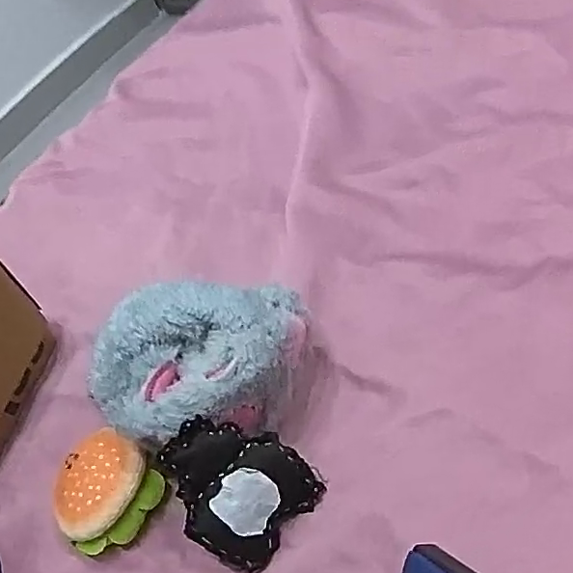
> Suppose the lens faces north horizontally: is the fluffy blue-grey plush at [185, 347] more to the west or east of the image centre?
west
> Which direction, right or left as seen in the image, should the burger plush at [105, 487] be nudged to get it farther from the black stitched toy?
left
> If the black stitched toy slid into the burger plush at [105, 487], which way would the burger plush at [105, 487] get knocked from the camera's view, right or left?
left
